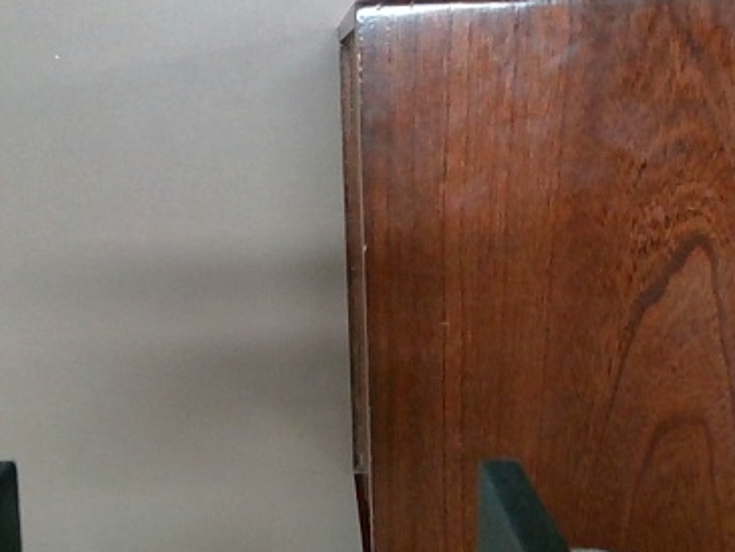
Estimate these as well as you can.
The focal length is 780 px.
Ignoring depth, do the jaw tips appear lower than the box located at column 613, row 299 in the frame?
Yes.

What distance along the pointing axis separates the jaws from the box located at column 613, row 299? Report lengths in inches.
About 8.1 in.

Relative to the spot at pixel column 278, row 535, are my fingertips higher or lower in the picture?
Higher.

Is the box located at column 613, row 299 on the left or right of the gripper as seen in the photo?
Right.

